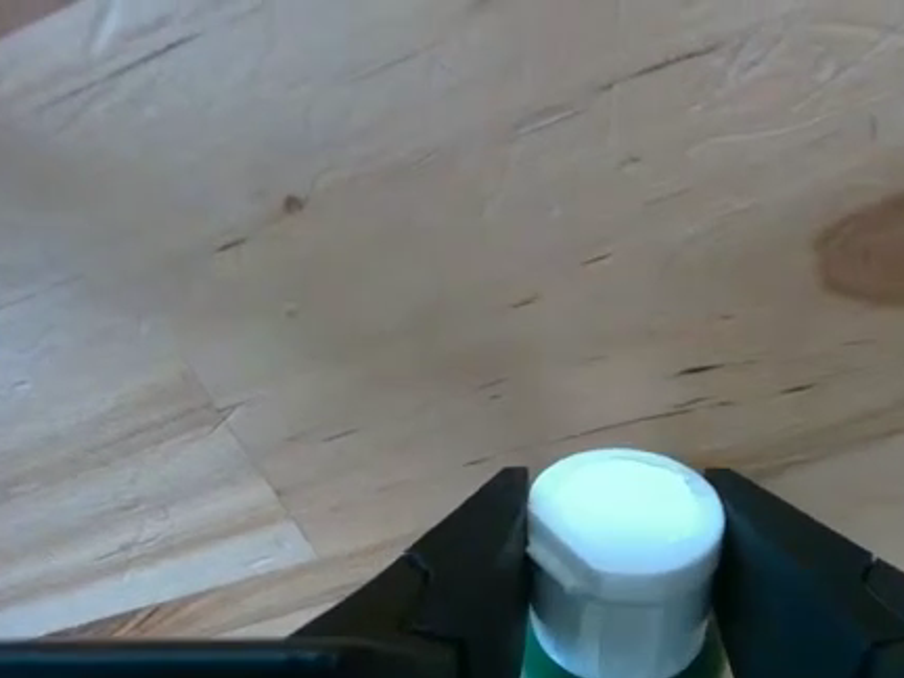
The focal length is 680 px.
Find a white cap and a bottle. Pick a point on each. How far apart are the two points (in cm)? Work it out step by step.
White cap: pixel (622, 505), depth ≈ 9.0 cm
Bottle: pixel (622, 651), depth ≈ 8.7 cm
Gap in the image plane ≈ 1.8 cm
Depth gap = 9.0 - 8.7 = 0.3 cm
Straight-line distance = √(gap in the image plane² + depth gap²) = √(1.8² + 0.3²) = 1.8 cm
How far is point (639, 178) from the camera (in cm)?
8.9
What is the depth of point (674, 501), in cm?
9.1
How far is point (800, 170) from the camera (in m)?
0.088
